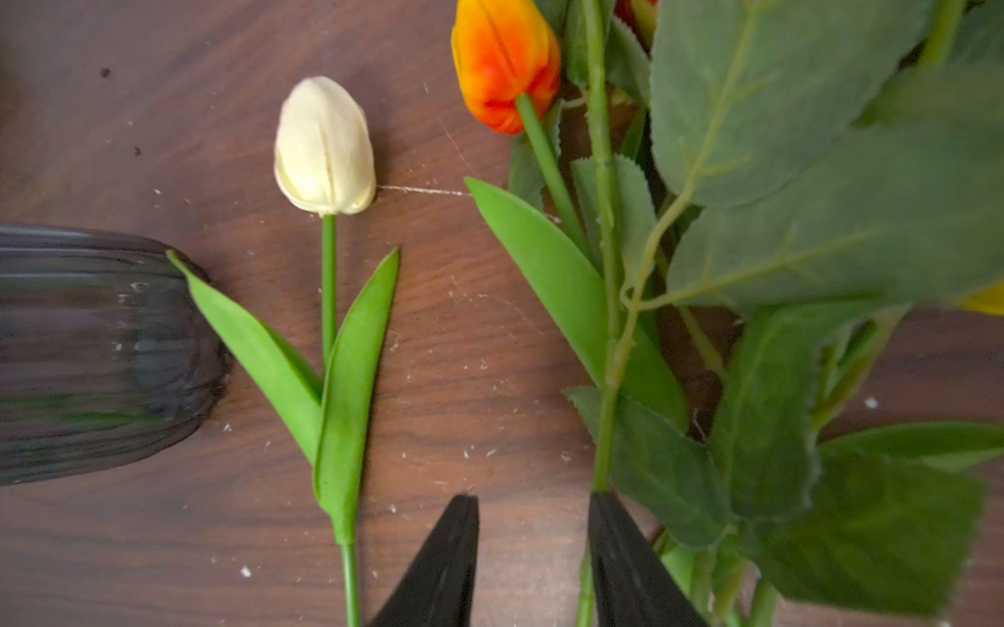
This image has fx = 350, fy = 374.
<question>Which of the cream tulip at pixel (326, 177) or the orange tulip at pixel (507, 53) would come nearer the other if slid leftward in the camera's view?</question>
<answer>the orange tulip</answer>
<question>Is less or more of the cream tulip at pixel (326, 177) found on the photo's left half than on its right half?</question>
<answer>more</answer>
